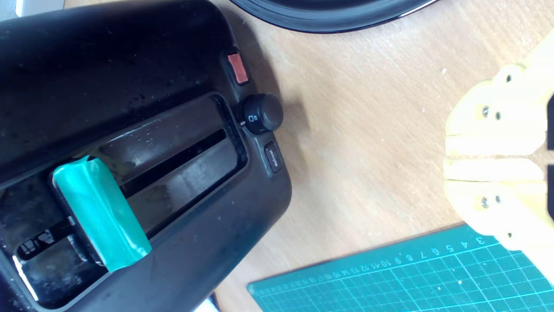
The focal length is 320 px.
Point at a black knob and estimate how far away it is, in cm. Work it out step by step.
Position in the image: (262, 104)
Edges: (261, 94), (266, 131)
Apparent size = sqrt((266 - 261)^2 + (131 - 94)^2) = 37 px
Physical size ≈ 3.2 cm
Distance = focal length * physical size / apparent size = 320 * 3.2 / 37 = 27.7 cm
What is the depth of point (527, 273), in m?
0.27
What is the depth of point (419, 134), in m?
0.27
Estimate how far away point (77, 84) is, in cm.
17.7
